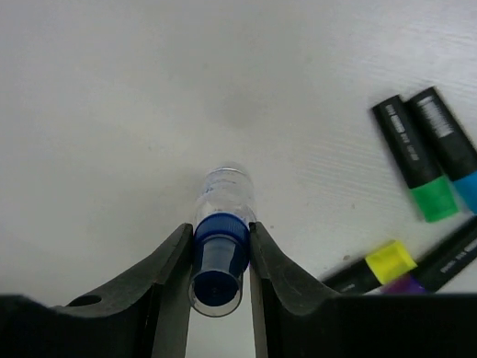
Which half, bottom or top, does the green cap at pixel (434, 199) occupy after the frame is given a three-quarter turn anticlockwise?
bottom
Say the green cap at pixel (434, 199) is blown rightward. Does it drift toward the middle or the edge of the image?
the edge
